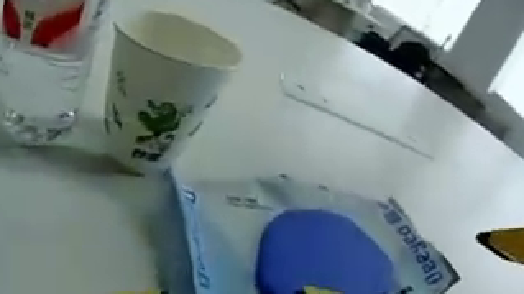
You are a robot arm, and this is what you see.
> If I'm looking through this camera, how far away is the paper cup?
6.1 inches
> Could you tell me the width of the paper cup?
2.2 inches
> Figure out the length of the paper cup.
3.7 inches
